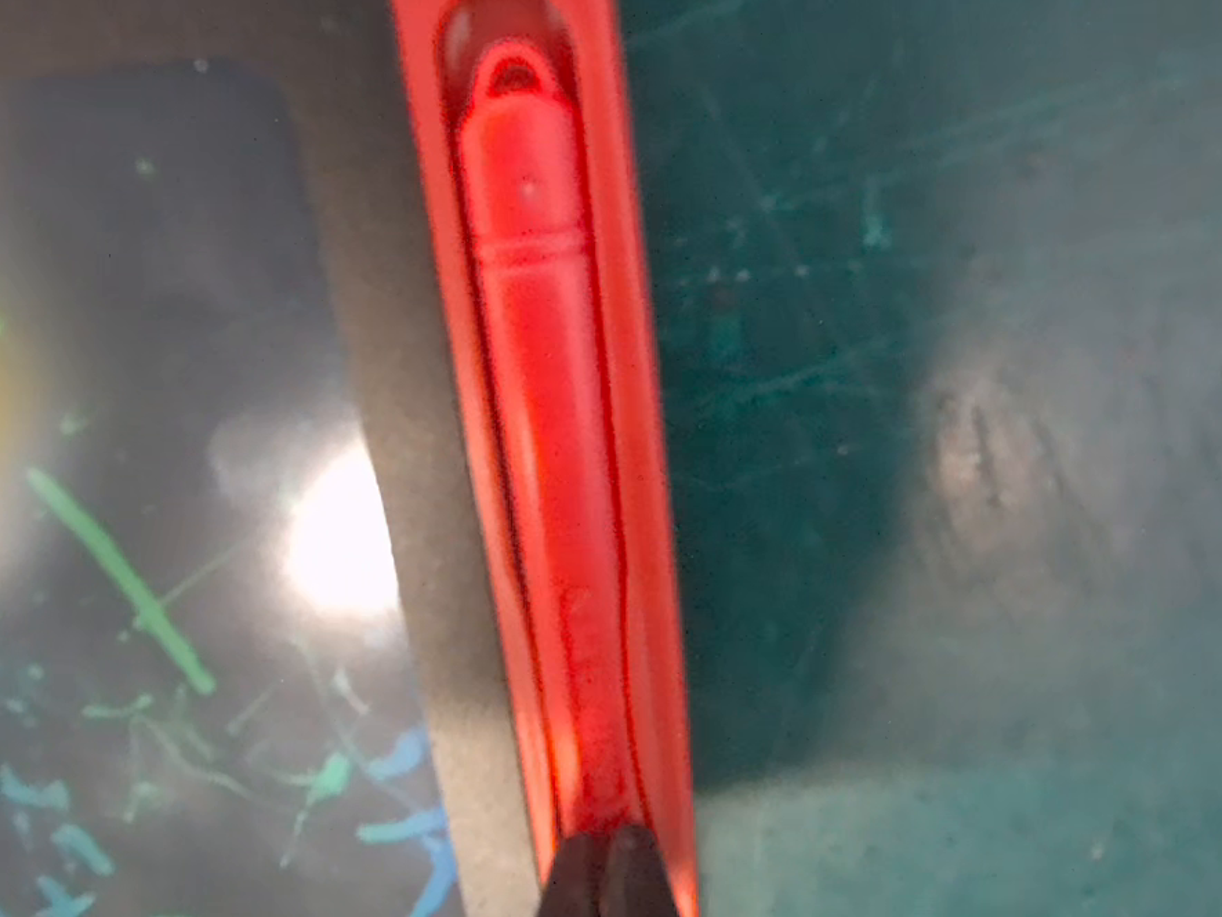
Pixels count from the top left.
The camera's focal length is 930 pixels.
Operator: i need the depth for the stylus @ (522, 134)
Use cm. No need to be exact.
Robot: 7 cm
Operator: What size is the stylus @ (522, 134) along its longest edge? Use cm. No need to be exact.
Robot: 7 cm
